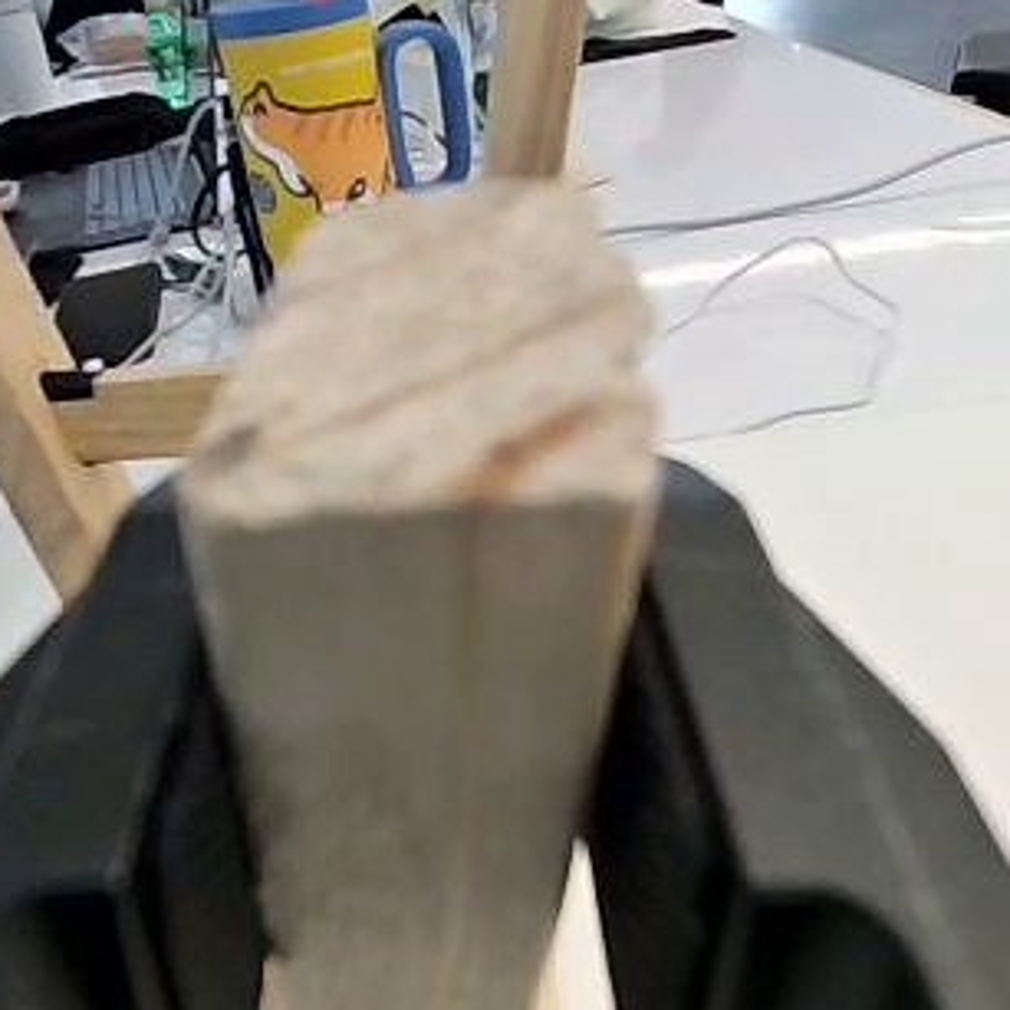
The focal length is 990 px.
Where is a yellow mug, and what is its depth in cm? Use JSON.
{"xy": [307, 67], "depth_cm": 50.0}
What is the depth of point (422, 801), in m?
0.07
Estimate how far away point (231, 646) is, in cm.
6.2
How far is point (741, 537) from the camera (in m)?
0.07
